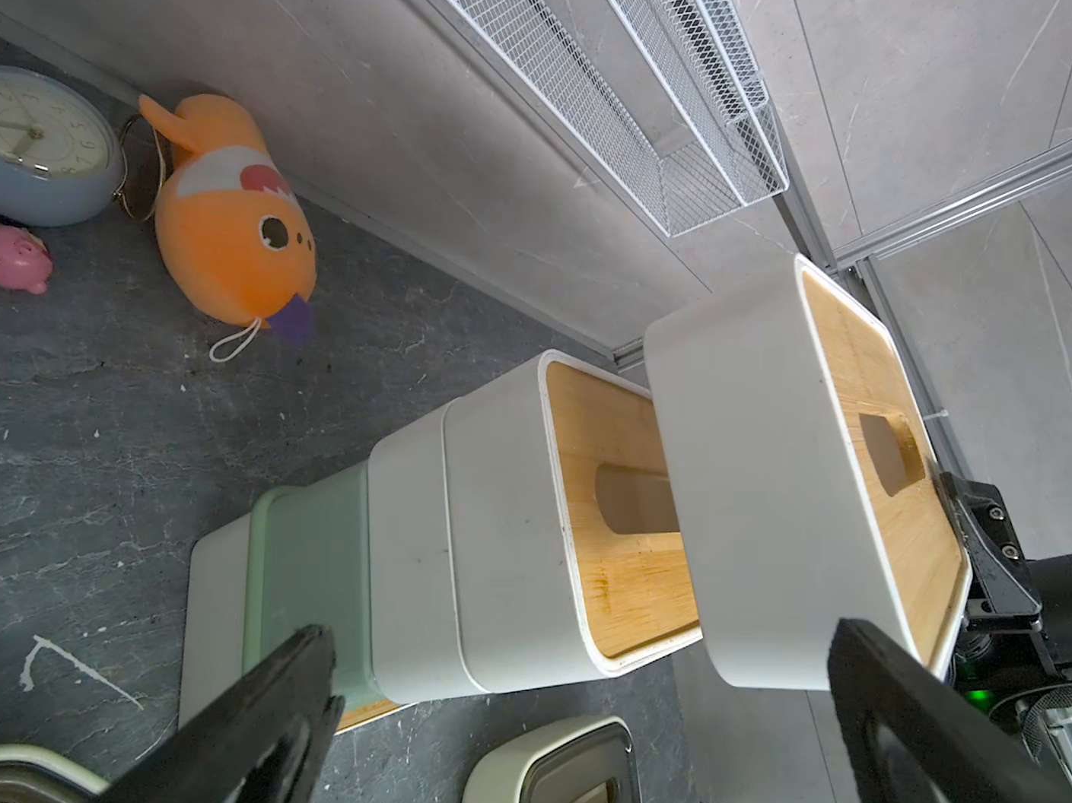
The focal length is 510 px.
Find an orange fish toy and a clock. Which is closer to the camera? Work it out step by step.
Orange fish toy: pixel (236, 223), depth ≈ 35.2 cm
Clock: pixel (19, 141), depth ≈ 30.7 cm
Depths: 30.7 < 35.2
Closer to the camera: clock
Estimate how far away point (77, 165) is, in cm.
32.8
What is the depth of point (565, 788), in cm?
46.3
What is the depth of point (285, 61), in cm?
44.9
